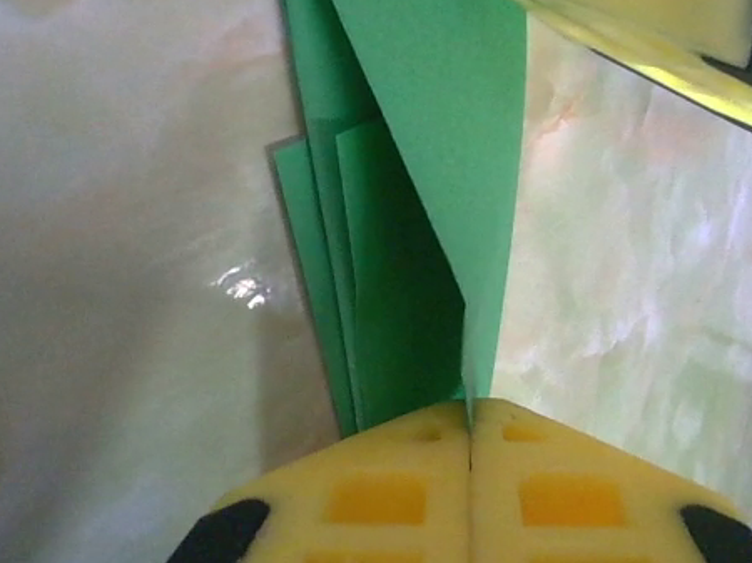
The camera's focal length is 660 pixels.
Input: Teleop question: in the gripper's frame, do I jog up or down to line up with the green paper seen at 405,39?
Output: Up
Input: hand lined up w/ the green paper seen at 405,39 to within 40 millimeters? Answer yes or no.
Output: No
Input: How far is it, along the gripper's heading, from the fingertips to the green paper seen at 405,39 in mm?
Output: 9 millimeters
